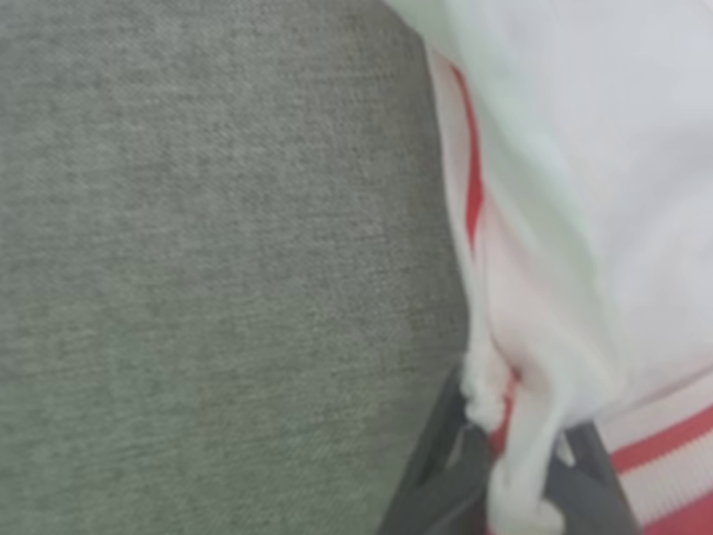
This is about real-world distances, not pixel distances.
Q1. How far does the spot at (x=195, y=484) sit from the spot at (x=82, y=65)? Tell me briefly.
A1. I get 7.6 cm.

Q2. What distance is the spot at (x=269, y=450) from the camera at? Tell me briefly.
A2. 12.1 cm or so.

Q3. Taking depth into account, what's the distance between the spot at (x=163, y=463) and the spot at (x=269, y=450)? Tell me briefly.
A3. ~1.7 cm

Q4. What's the distance from my viewpoint to the spot at (x=11, y=190)? Tell me briefly.
A4. About 13.2 cm.

Q5. Find the distance between the spot at (x=290, y=153) and the camera. Tell me briefly.
A5. Looks like 13.3 cm.

Q6. How far from the camera would you say the spot at (x=82, y=65) is? Tell me briefly.
A6. 13.8 cm or so.

Q7. How long would a straight line from the spot at (x=273, y=224) to the spot at (x=11, y=190) be? Tell me briefly.
A7. My estimate is 4.2 cm.

Q8. Work out how far the spot at (x=195, y=484) is from the camera's viewpoint. Tell me briefly.
A8. 12.0 cm.

